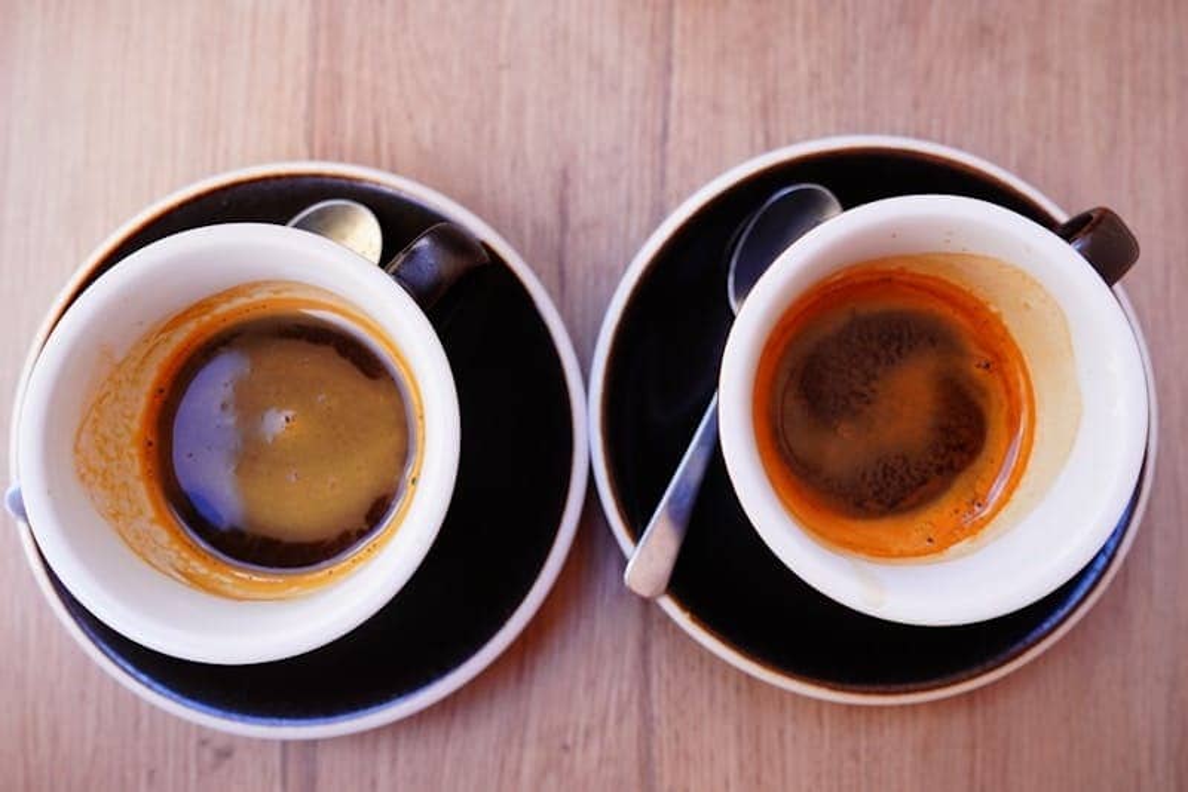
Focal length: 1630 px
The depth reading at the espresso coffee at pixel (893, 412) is 39.9 cm.
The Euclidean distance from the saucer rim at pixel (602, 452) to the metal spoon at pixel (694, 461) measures 2.2 cm.
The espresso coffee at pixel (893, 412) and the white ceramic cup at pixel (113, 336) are 18.5 cm apart.
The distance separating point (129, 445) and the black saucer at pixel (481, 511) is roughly 8.5 cm.
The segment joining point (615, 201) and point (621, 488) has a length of 7.8 cm.
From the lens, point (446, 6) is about 42.1 cm away.
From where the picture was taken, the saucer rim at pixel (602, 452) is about 38.4 cm away.
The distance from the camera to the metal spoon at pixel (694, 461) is 38.4 cm.
